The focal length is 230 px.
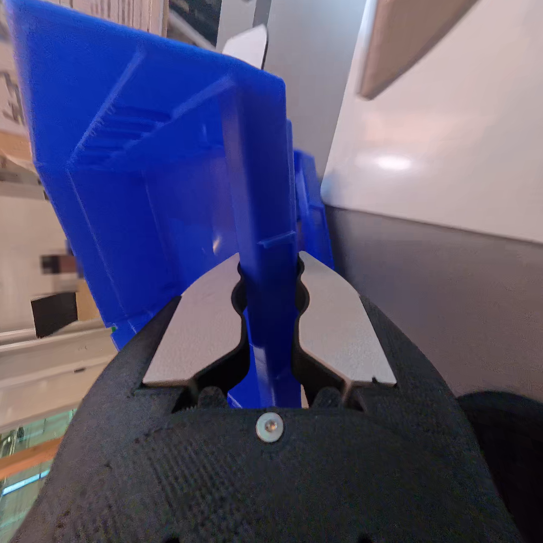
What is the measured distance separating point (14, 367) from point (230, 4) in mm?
5678

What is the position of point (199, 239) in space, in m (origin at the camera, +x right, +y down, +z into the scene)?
(-0.074, -0.033, 0.233)

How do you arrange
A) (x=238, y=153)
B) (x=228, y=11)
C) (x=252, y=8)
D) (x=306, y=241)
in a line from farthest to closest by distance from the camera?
(x=228, y=11) > (x=252, y=8) > (x=306, y=241) > (x=238, y=153)

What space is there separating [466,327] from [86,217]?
1.313ft

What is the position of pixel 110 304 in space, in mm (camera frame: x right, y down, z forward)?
(-210, 43, 298)

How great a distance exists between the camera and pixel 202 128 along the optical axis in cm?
13.0

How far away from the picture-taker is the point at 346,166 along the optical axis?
271mm

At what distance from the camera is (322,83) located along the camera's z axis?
290 mm

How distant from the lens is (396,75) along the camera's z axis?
0.07 meters

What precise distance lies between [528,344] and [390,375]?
0.18 metres

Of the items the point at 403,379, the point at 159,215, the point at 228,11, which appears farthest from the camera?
the point at 228,11

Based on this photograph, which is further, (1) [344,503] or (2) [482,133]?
(2) [482,133]

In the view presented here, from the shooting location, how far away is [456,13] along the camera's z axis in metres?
0.05

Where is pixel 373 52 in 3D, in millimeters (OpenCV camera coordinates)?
(28, -59, 62)

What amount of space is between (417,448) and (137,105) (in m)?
0.15

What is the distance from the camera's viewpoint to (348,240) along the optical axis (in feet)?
0.90

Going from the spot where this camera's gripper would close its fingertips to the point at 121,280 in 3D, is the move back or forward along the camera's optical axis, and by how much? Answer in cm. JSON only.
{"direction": "forward", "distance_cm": 15.5}

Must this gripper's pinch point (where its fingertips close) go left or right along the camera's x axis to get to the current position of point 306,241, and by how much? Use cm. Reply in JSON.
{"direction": "right", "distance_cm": 4.0}

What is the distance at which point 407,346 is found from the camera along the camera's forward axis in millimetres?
73

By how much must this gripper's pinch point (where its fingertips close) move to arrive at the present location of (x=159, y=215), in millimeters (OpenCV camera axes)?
(-142, -62, 145)

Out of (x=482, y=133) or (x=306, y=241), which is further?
(x=306, y=241)

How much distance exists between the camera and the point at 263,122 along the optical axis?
8.9 centimetres

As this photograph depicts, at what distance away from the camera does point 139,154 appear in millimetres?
198

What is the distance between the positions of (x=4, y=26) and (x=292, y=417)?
45.5 cm

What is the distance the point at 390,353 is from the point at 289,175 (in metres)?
0.08

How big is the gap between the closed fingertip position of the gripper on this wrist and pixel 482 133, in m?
0.20

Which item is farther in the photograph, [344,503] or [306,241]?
[306,241]
